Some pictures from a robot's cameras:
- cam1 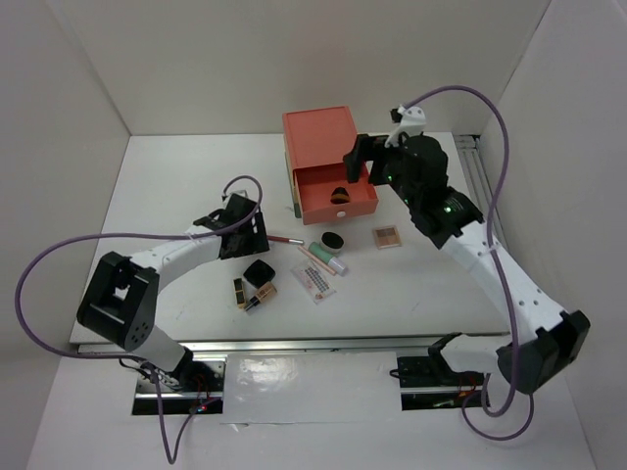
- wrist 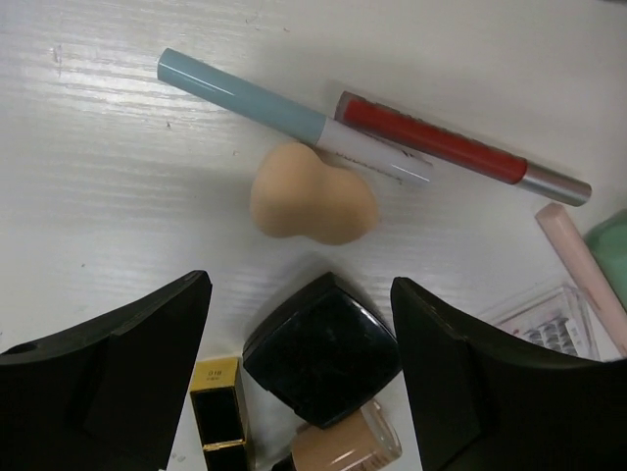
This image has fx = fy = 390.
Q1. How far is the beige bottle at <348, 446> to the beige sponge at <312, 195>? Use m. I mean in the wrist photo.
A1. It's about 0.134 m.

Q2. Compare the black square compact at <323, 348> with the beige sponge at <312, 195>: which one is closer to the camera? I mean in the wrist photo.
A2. That would be the beige sponge.

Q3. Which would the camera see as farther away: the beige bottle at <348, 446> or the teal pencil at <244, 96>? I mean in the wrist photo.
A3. That's the beige bottle.

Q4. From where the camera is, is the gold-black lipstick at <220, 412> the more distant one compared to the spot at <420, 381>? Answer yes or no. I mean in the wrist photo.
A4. yes

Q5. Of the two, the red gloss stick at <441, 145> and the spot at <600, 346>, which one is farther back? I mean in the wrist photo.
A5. The spot at <600, 346> lies farther out.

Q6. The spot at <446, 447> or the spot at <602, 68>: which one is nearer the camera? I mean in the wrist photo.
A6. The spot at <446, 447>.

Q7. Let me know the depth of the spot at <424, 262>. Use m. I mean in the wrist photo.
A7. The camera is 0.200 m from the spot at <424, 262>.

